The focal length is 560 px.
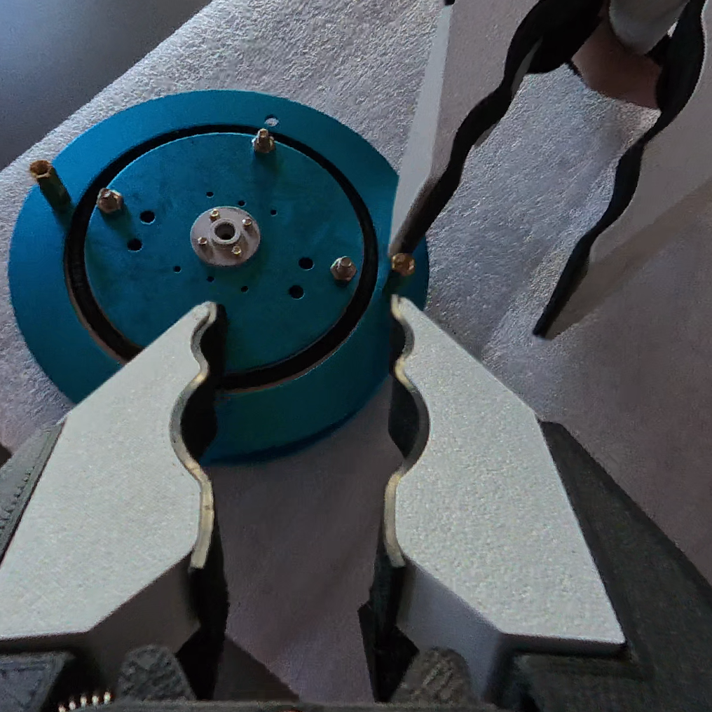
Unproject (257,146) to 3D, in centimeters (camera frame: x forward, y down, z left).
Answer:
(17.2, -6.5, 3.2)

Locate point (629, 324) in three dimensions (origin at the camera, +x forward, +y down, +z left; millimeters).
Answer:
(199, -10, -90)

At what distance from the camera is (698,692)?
2.40 inches

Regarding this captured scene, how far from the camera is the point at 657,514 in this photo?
0.175m

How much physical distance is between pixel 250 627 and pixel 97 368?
8.0cm

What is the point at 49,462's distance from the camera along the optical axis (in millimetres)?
82

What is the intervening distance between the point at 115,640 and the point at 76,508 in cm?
2.0

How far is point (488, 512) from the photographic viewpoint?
7.9 centimetres

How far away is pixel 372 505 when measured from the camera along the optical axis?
0.543 ft

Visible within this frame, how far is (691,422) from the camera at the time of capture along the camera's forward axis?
18.8 centimetres

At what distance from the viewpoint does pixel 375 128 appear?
217 mm

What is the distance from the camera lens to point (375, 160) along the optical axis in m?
0.182

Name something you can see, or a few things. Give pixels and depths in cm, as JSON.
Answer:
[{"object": "rim standoff", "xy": [401, 264], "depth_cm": 15.7}]
